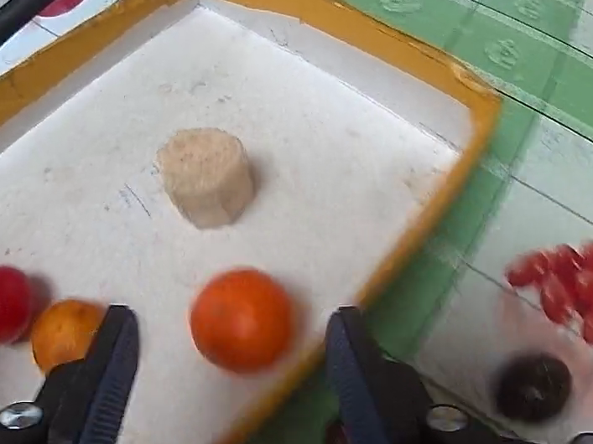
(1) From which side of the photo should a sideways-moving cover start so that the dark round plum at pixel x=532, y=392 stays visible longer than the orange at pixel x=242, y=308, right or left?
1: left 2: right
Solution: 1
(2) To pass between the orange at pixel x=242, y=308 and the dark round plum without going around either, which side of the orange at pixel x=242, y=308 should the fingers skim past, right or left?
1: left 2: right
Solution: 2
